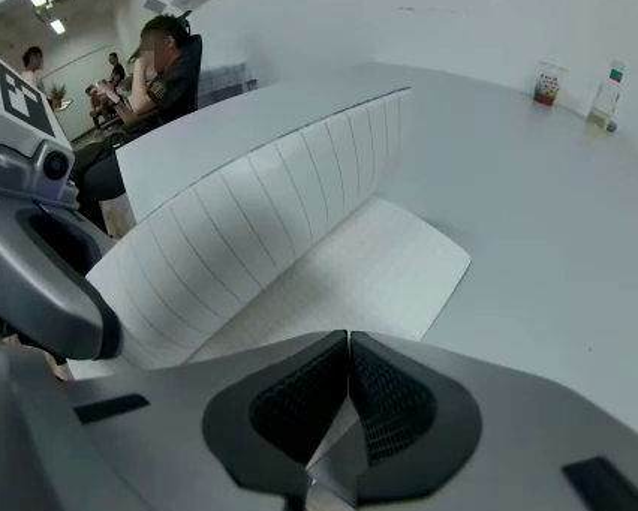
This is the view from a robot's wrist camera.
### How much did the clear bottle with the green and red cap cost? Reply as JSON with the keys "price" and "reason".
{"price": null, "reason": "The price can't be told from the photo."}

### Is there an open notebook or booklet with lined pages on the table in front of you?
Yes, there is.

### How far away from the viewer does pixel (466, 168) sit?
19.0 centimeters

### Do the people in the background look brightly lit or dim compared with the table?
Dim.

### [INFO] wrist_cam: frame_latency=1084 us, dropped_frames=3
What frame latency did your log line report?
The log line reported a frame latency of 1084 us.

